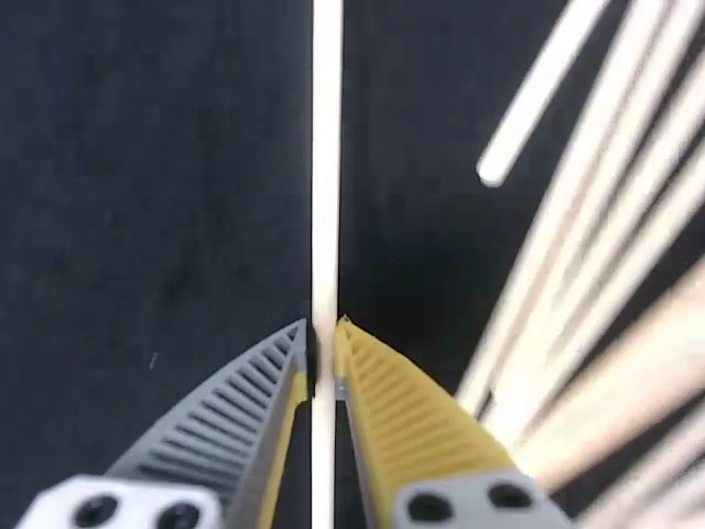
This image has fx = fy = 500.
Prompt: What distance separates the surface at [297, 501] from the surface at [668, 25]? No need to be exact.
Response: Estimated: 16 centimetres.

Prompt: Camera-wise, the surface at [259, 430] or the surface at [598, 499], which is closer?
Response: The surface at [259, 430], I think.

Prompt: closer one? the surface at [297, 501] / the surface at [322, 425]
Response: The nearer one is the surface at [322, 425].

